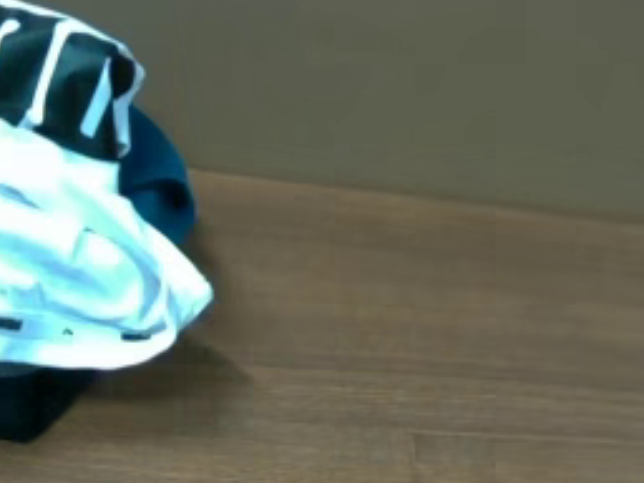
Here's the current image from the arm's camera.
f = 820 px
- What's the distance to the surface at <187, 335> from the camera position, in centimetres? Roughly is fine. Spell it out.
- Forty-three centimetres.
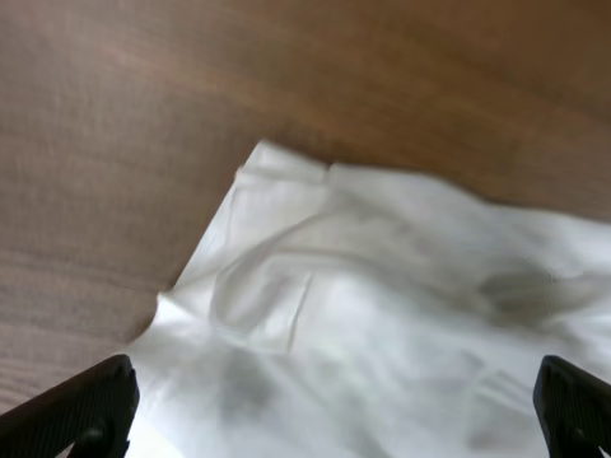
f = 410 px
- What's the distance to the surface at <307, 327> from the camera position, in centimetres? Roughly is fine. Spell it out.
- Seventeen centimetres.
